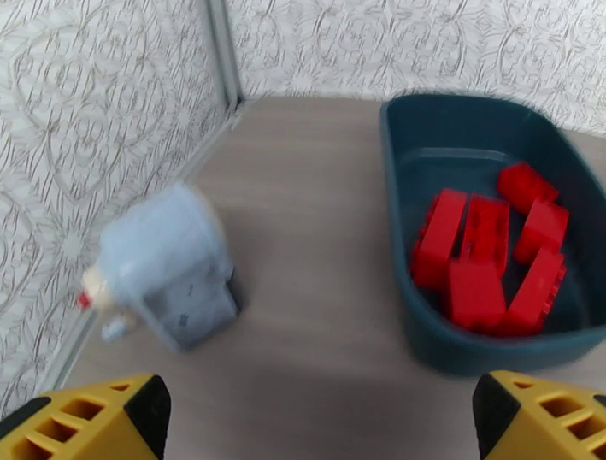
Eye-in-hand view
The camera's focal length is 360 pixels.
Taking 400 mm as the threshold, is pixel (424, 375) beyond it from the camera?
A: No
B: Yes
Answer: A: No
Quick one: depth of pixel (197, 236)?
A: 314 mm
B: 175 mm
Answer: B: 175 mm
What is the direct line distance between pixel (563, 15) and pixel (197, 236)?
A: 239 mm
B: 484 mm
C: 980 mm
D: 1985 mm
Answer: B: 484 mm
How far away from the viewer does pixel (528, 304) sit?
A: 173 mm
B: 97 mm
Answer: A: 173 mm
